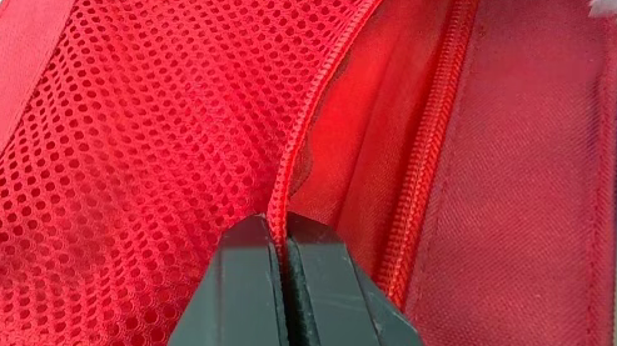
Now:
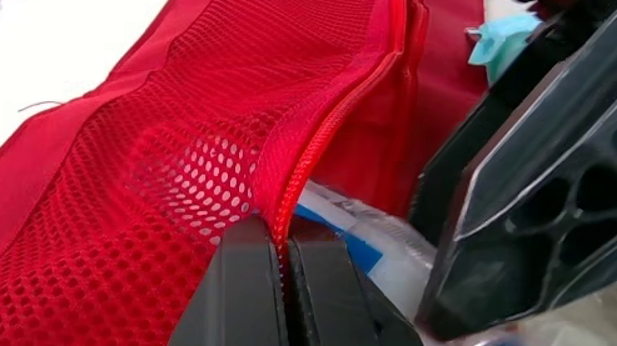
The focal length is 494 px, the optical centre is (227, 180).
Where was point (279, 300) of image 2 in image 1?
on the gripper
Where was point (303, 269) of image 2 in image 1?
on the gripper
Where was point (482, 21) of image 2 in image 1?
out of view
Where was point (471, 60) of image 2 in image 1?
out of view
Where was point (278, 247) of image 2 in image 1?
on the gripper
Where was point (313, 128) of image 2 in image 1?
moved
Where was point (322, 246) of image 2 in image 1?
on the gripper
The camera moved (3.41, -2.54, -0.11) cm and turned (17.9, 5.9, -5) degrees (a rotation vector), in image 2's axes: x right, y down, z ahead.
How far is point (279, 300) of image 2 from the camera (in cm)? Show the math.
Same point in image 1: it moves with the camera, so can't triangulate
Depth ≈ 6.6 cm
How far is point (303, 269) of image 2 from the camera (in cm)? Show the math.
Same point in image 1: it moves with the camera, so can't triangulate
Depth ≈ 7.0 cm
